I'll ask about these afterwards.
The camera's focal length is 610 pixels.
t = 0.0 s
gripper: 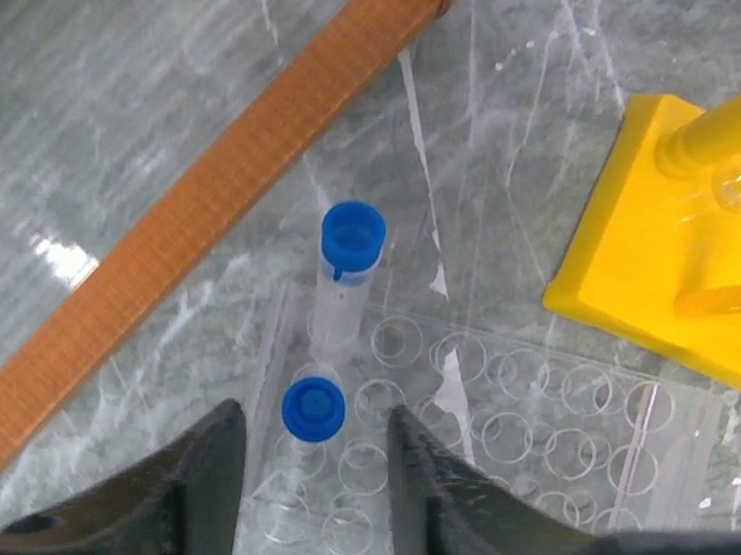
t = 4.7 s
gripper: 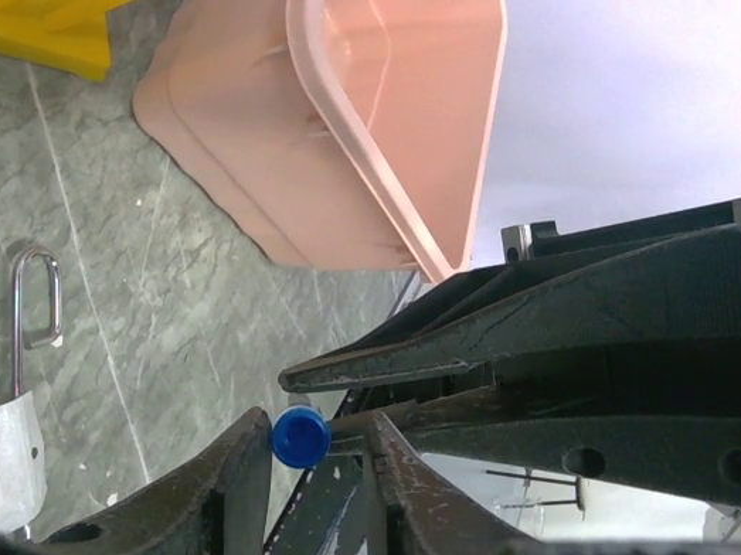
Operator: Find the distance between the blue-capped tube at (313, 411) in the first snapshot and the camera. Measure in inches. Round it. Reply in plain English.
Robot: 5 inches, roughly.
